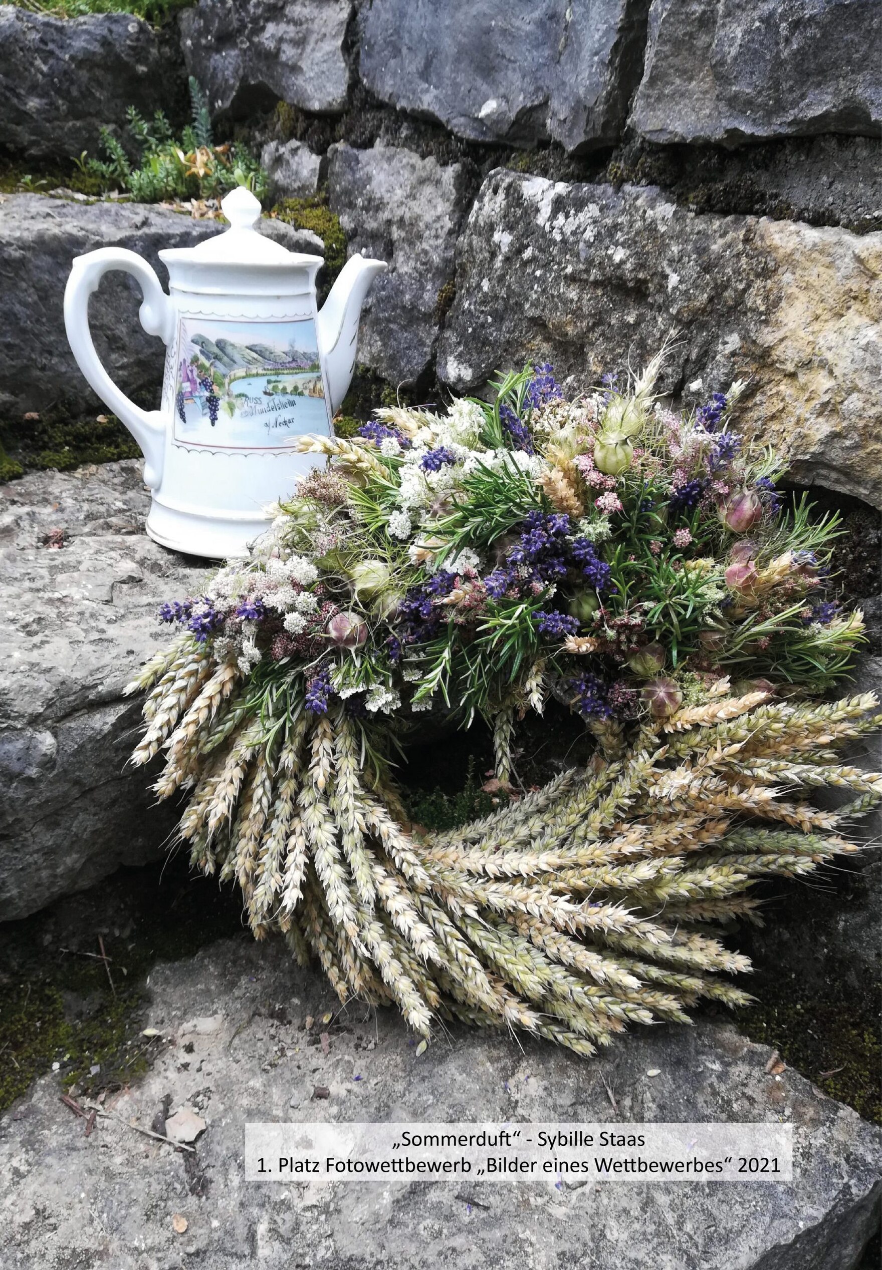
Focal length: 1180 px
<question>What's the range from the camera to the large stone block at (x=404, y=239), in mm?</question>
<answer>Around 919 millimetres</answer>
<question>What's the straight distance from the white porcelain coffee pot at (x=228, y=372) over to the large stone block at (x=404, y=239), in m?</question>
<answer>Around 0.219 metres</answer>
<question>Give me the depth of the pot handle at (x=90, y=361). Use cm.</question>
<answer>Around 79.4 centimetres</answer>
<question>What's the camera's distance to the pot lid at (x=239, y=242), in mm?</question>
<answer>Around 787 millimetres</answer>
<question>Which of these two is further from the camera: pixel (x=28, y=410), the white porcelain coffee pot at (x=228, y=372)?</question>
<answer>Pixel (x=28, y=410)</answer>
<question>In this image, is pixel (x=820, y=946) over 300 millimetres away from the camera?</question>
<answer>Yes</answer>
